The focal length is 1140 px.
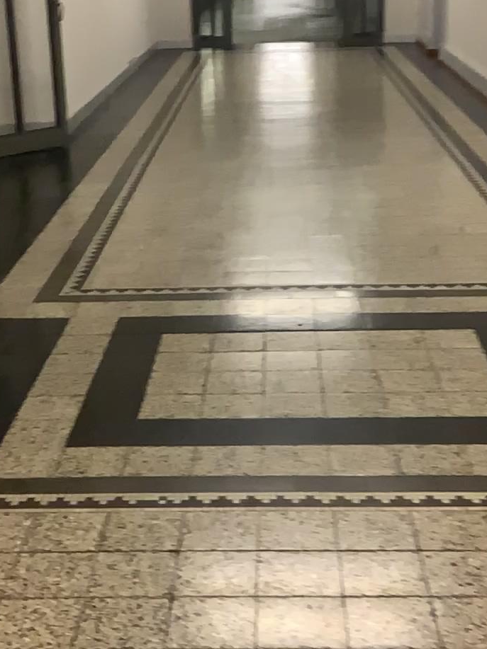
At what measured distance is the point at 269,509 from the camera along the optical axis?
309 cm

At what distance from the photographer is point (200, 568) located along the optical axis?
2.81 meters

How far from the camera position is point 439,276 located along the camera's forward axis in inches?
194

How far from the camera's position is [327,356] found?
13.5 ft

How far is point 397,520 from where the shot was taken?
9.89 feet

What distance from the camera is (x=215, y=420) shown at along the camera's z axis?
3.64m

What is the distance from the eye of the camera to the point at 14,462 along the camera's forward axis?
3.38m

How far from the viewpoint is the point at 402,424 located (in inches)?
140
